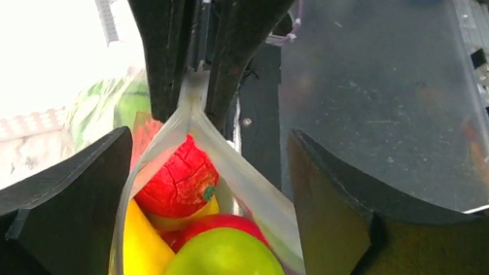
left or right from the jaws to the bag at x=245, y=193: right
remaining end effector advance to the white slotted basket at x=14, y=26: 0.293 m
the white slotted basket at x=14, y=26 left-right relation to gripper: left
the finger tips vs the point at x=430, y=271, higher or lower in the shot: higher
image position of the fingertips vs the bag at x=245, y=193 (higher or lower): higher
